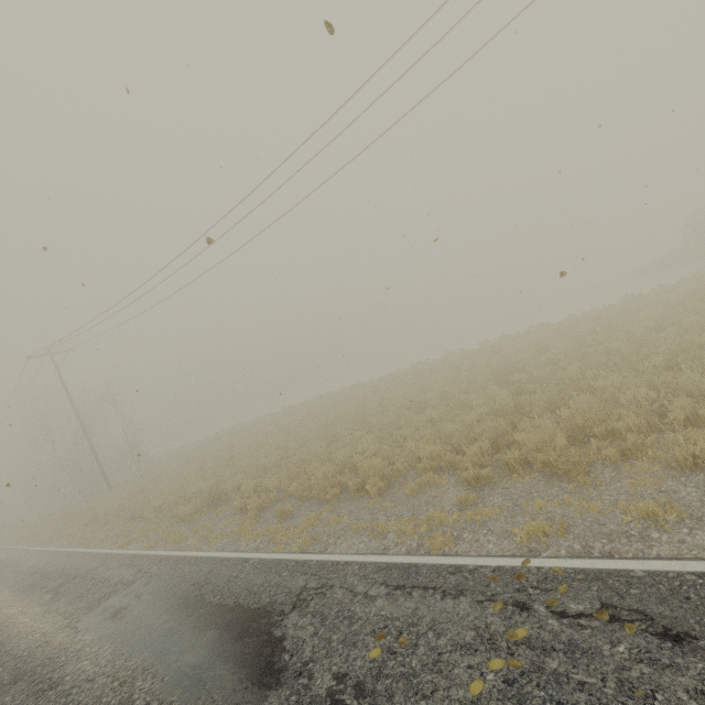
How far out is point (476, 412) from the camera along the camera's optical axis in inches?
420

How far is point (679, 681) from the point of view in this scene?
2.75m

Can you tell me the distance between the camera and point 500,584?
437 cm

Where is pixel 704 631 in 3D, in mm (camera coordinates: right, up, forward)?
(3011, -2389, 3016)

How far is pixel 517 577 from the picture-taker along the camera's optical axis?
436 centimetres

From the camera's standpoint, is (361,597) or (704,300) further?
(704,300)

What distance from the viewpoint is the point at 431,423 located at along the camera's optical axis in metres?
11.8

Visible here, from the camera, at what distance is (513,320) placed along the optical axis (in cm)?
3334

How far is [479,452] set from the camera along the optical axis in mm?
7805

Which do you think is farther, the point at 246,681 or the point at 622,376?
the point at 622,376

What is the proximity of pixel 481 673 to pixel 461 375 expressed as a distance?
13713 mm

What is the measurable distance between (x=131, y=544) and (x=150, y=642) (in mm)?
8393

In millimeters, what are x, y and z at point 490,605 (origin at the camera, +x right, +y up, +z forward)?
(1615, -2953, 4117)

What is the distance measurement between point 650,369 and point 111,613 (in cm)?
1354

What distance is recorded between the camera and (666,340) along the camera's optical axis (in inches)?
390

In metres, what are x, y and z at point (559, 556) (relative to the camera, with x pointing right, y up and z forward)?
(2.64, -2.62, 4.51)

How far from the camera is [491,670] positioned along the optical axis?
3.38m

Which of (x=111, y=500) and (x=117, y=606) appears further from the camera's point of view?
(x=111, y=500)

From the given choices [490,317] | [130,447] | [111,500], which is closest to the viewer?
[111,500]

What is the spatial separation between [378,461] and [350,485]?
947 millimetres

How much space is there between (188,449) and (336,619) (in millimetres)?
32677

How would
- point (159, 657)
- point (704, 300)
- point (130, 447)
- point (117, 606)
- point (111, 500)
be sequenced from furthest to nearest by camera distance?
point (130, 447)
point (111, 500)
point (704, 300)
point (117, 606)
point (159, 657)
